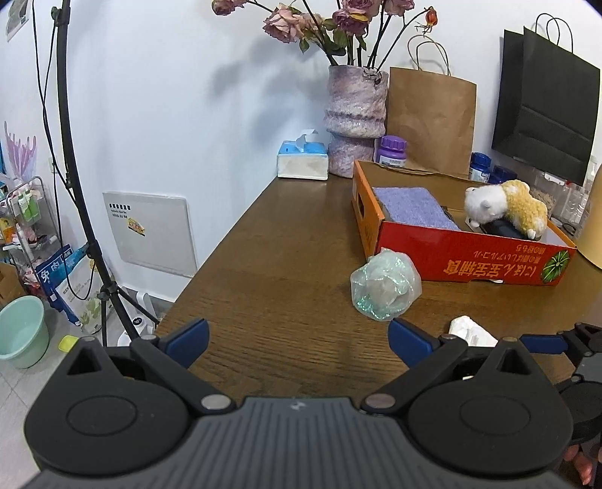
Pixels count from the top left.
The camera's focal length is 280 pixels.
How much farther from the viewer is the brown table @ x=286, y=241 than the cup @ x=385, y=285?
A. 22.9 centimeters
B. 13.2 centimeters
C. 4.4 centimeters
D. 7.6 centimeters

B.

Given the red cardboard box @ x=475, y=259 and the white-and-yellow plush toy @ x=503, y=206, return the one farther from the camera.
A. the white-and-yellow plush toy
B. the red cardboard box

A.

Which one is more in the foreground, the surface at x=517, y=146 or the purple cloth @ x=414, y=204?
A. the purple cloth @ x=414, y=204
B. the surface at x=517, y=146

A.

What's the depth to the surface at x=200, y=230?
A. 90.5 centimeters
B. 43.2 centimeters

A.

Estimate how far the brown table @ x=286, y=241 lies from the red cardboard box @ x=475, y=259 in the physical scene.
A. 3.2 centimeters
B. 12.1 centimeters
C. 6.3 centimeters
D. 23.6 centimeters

D.

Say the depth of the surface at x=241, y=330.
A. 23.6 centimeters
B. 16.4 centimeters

A.

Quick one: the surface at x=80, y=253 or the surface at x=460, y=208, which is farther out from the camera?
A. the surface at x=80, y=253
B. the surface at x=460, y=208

A.

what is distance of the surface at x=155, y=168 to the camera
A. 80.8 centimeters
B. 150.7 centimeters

A.

